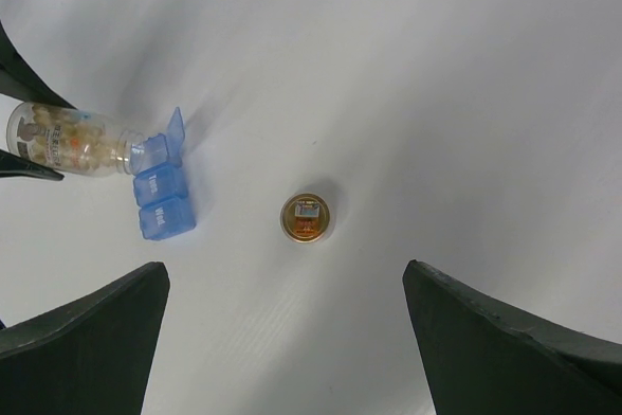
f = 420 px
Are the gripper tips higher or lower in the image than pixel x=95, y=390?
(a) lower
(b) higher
(b) higher
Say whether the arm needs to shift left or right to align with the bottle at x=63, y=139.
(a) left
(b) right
(a) left
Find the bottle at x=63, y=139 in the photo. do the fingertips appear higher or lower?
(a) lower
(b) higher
(a) lower
